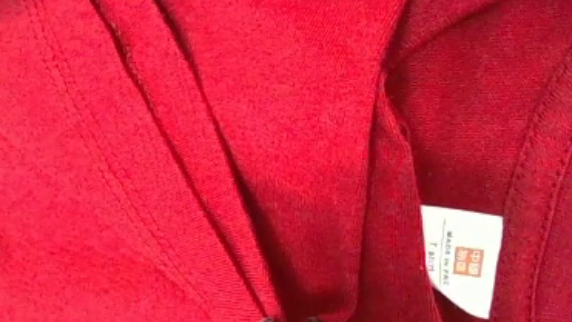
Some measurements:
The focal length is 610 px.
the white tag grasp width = 16 millimeters
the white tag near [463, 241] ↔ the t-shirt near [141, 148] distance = 86 millimeters
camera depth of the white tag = 144 millimeters
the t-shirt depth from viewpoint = 162 millimeters
